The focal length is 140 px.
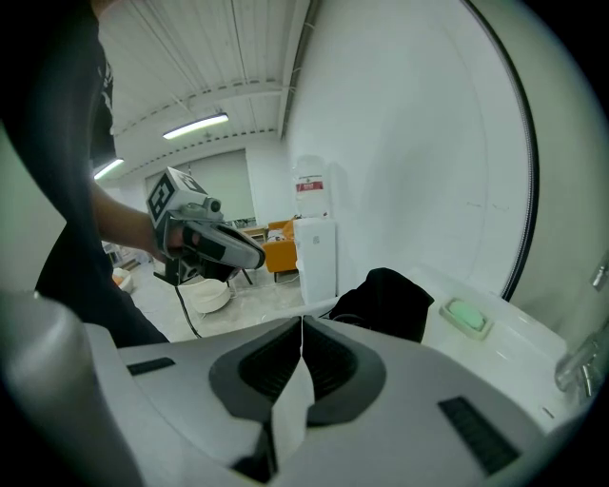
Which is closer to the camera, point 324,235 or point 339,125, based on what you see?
point 339,125

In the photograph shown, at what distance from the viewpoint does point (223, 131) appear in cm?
259.7

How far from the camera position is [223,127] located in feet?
8.011

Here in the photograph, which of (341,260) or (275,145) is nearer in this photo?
(341,260)

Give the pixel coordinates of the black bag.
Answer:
(390,301)

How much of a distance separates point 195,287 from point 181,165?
4031mm

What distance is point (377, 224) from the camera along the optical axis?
623 millimetres

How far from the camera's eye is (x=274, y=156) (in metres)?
3.259

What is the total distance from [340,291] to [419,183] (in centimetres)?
105.2

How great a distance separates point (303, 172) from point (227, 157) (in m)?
3.539

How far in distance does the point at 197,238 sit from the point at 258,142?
407.7 centimetres

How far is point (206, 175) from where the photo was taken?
129.67 inches

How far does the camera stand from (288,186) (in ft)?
11.490

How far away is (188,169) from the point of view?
309.2 centimetres

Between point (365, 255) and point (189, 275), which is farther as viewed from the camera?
point (365, 255)

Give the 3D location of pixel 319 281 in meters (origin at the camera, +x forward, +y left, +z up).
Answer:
(1.224, -0.140, -0.320)

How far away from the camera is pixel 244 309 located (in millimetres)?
1384

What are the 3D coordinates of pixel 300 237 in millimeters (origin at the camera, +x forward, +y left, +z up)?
(1085, 23, 54)
